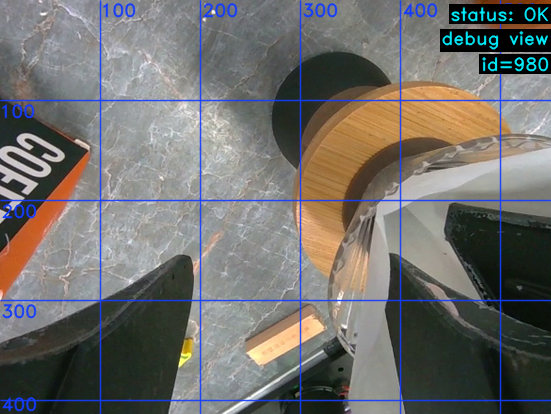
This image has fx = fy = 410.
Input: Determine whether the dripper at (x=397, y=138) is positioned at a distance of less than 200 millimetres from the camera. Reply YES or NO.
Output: YES.
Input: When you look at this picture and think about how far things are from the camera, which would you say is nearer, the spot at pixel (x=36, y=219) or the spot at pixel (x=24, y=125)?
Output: the spot at pixel (x=36, y=219)
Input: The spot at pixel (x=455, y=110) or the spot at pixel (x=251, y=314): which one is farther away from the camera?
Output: The spot at pixel (x=251, y=314) is deeper.
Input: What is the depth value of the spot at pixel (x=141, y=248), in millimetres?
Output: Around 334 millimetres.
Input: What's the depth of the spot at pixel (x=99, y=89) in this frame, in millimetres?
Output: 276 millimetres from the camera.
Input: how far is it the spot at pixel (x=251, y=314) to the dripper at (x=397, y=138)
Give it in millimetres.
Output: They're about 264 millimetres apart.
